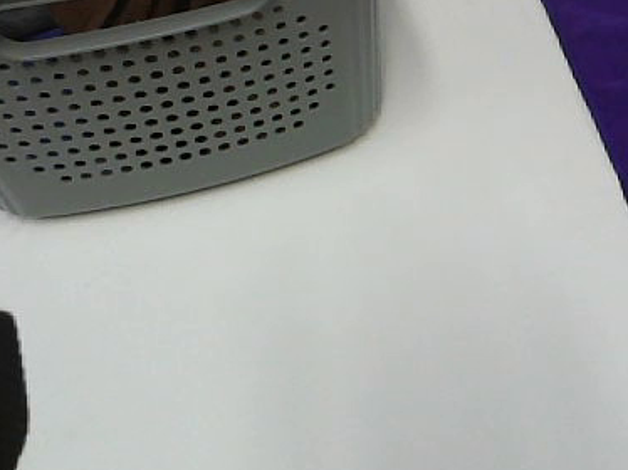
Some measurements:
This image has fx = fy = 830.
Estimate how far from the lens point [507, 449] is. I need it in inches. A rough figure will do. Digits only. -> 14
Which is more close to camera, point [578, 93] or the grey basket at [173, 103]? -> grey basket at [173, 103]
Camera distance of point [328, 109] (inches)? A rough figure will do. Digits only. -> 17
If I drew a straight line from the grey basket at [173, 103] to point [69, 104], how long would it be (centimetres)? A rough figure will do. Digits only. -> 5
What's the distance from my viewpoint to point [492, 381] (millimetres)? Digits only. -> 384
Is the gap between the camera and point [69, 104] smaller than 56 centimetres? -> Yes.
